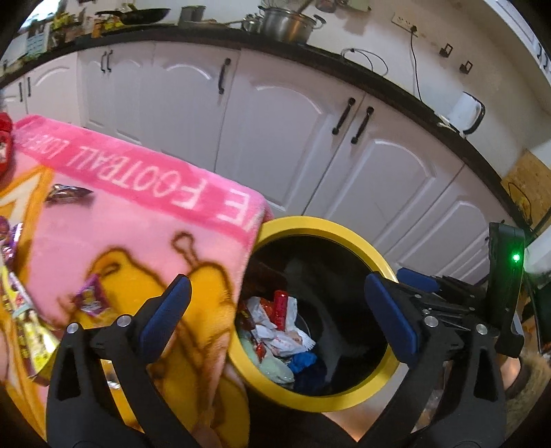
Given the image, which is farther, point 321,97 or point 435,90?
point 435,90

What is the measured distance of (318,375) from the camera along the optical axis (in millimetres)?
334

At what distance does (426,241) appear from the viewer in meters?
0.690

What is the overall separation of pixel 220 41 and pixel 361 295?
770 mm

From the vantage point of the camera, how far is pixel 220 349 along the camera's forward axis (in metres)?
0.138

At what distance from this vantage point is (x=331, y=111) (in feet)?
1.779

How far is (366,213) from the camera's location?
28.34 inches

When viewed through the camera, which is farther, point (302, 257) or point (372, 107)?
point (372, 107)

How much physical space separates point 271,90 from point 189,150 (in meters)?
0.437

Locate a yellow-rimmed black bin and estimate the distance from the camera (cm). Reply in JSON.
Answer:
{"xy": [344, 237], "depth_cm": 32.6}

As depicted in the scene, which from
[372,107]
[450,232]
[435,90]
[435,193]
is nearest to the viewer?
[372,107]

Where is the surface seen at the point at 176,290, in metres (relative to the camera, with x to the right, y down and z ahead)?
(-0.050, 0.036, 0.096)

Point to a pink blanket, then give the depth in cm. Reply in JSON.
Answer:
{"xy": [137, 221], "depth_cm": 17.8}

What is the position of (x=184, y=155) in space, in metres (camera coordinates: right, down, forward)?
(-0.394, -0.276, 0.832)

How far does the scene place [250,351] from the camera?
1.032 feet

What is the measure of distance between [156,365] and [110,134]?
1349 mm

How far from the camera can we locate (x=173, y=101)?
0.666 meters

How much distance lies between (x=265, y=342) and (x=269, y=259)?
17.1 centimetres

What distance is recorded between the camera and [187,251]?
6.95 inches
